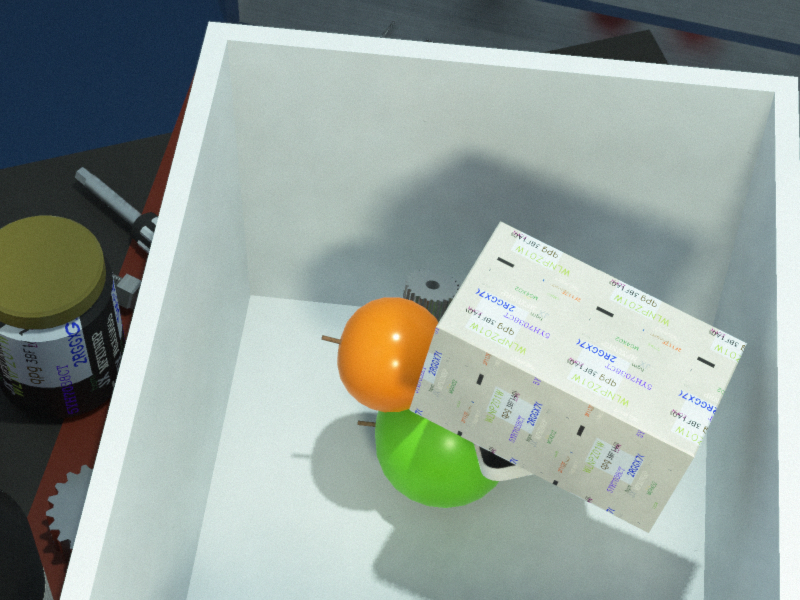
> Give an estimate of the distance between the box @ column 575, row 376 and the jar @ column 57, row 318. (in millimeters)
~304 millimeters.
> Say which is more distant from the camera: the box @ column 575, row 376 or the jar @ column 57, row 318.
The jar.
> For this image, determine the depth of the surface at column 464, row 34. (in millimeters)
~2205 millimeters.
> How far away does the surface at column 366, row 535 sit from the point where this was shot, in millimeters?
~979 millimeters.
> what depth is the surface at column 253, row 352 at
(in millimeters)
~1051 millimeters.
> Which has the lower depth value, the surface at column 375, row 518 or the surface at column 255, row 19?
The surface at column 375, row 518.
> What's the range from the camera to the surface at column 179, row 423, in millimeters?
~878 millimeters.
